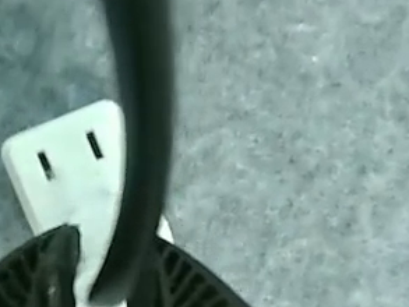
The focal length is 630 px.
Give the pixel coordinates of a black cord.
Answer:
(126,10)

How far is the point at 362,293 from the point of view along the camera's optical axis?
5.32 inches

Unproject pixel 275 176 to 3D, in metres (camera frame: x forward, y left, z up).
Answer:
(0.128, -0.014, -0.005)

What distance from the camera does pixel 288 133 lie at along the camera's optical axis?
0.127 metres

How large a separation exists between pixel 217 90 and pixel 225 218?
0.085 feet

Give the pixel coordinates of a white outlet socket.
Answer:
[70, 166]

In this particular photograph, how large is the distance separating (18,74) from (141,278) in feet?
0.146

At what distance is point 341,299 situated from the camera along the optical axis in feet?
0.441

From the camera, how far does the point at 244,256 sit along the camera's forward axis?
130mm

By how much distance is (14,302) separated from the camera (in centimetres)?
10.1

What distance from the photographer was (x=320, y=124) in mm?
128

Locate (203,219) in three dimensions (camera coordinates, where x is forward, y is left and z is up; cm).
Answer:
(12.7, 0.0, -1.3)

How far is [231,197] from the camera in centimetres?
12.7

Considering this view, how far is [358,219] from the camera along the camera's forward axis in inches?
5.23
